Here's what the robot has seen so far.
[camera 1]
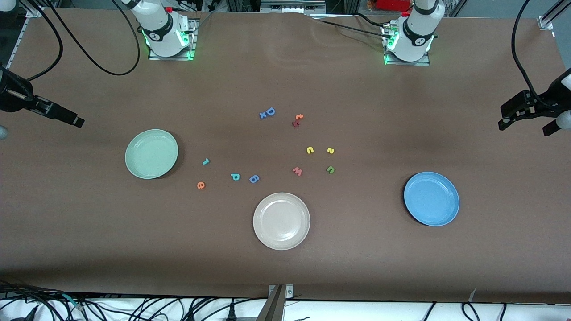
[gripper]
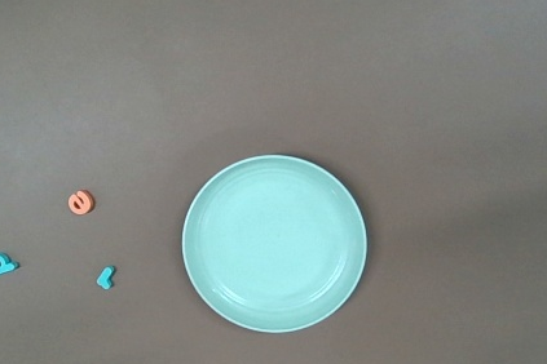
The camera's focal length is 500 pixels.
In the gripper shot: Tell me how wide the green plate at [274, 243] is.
around 0.200 m
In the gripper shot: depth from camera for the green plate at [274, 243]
around 0.562 m
